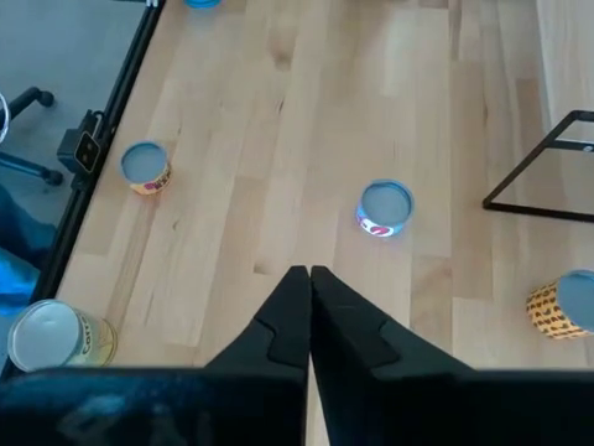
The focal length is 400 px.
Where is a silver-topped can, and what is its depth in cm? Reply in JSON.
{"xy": [385, 205], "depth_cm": 48.8}
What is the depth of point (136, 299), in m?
0.48
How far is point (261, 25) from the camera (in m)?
0.65
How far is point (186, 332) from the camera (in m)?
0.47
